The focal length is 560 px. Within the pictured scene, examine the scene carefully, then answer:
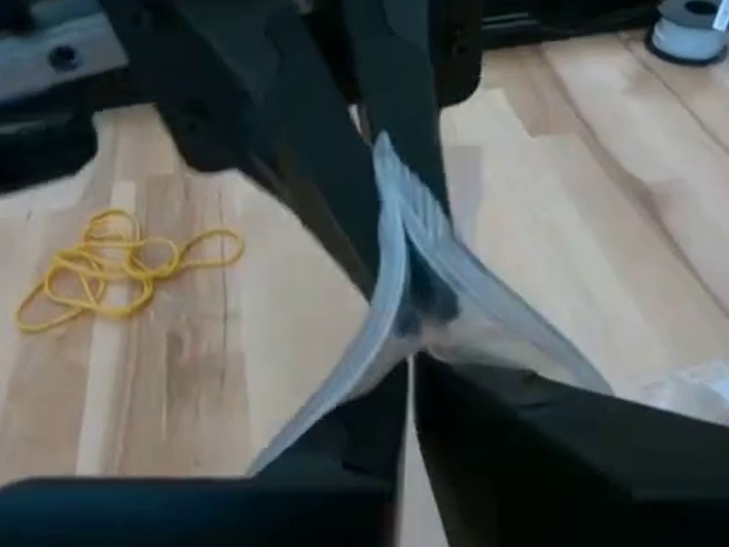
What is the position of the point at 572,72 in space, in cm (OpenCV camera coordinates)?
(17.3, -16.8, 46.4)

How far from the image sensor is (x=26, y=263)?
354 mm

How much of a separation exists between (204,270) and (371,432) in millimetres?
297

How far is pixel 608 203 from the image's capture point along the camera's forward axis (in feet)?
1.210

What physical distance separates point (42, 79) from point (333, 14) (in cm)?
6.3

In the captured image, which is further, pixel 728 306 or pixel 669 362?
pixel 728 306

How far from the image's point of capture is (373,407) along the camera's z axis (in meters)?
0.075

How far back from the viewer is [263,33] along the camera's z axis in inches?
3.39

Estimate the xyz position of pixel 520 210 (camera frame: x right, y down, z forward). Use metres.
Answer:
(0.102, -0.042, 0.367)

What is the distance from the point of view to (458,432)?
79 mm

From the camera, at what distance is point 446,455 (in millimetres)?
84

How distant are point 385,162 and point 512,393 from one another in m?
0.034

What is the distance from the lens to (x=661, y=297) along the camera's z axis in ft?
1.052

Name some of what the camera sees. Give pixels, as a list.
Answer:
- yellow rubber bands (117, 271)

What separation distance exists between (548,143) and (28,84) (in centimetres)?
36.3

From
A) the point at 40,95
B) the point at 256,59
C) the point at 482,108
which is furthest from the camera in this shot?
the point at 482,108

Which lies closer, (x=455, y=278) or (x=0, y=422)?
(x=455, y=278)

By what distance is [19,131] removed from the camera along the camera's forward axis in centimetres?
13.3
